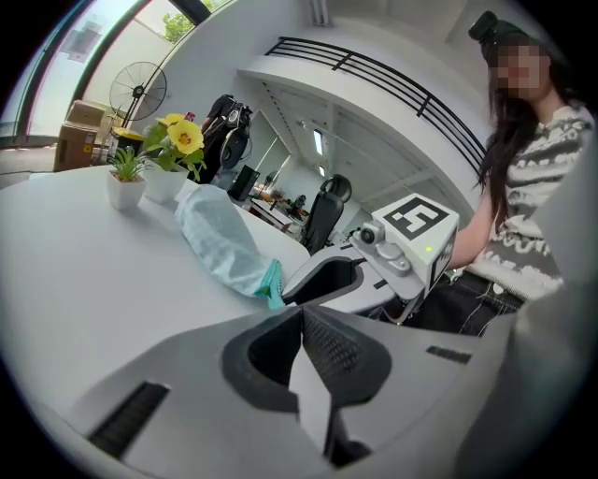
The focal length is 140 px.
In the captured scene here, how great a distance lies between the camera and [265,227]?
0.438 metres

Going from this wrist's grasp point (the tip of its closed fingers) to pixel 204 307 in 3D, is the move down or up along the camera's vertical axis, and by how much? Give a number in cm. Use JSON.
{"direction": "down", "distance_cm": 2.2}

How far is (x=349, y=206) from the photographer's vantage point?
5.019 metres

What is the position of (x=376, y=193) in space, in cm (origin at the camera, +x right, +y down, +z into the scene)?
(248.7, -144.5, 413.9)

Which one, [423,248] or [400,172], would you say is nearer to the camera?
[423,248]

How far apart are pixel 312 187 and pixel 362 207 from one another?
1989 mm

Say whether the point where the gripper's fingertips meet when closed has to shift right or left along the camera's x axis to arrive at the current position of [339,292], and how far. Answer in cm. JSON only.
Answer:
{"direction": "right", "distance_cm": 2.9}

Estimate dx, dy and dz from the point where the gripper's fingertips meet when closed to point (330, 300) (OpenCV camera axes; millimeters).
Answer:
(20, 4, 9)

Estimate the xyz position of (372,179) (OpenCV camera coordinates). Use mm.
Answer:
(2143, -1722, 3705)

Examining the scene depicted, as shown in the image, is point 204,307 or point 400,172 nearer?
point 204,307

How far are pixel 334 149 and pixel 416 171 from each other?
227.8cm

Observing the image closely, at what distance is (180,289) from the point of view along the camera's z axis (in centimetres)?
12.3

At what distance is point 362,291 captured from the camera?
11.9 cm

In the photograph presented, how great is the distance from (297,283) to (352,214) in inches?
210.12

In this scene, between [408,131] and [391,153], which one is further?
[391,153]

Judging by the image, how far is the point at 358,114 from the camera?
1.538 m

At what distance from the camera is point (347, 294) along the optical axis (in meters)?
0.121

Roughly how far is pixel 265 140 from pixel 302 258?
15.643ft

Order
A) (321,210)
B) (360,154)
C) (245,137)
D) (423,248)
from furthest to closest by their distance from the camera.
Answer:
1. (360,154)
2. (245,137)
3. (321,210)
4. (423,248)

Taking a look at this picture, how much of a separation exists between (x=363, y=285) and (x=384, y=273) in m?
0.024

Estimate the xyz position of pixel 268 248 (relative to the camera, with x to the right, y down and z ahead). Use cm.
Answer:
(-7.5, 2.6, 33.6)

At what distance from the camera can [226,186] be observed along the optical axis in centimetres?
304.5

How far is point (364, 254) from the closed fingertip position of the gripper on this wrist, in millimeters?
84

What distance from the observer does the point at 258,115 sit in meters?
2.900

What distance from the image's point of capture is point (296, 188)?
4.767m

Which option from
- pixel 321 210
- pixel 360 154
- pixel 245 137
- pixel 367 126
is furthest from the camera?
pixel 360 154

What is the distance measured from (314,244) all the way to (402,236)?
828 millimetres
